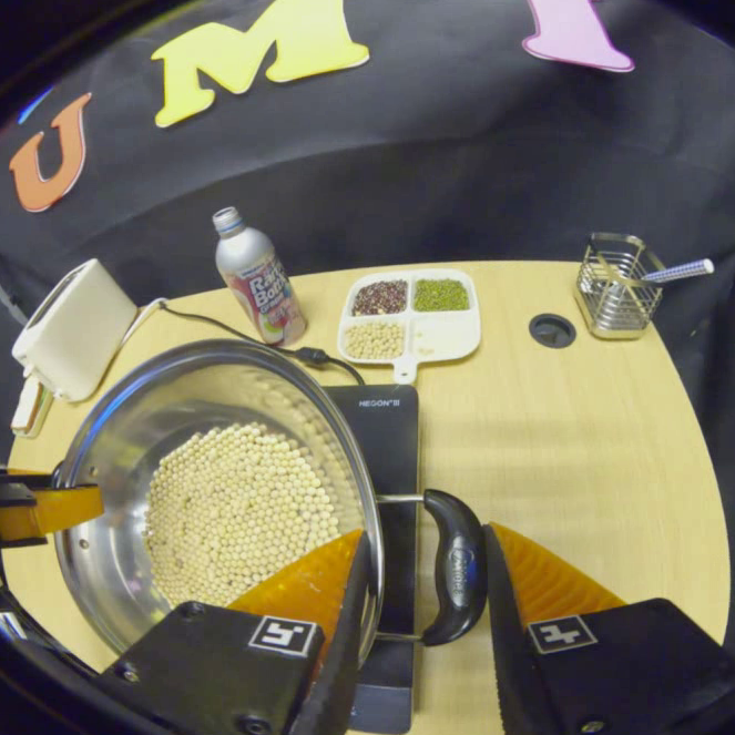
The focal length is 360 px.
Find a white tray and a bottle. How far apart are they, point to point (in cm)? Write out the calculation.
White tray: at (439, 332), depth ≈ 38.7 cm
Bottle: at (246, 262), depth ≈ 31.1 cm
Gap in the image plane ≈ 21.0 cm
Depth gap = 38.7 − 31.1 = 7.6 cm
Total distance = √(gap in the image plane² + depth gap²) = √(21.0² + 7.6²) = 22.3 cm
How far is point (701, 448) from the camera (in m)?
0.281
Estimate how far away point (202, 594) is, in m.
0.171
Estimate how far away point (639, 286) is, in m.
0.294
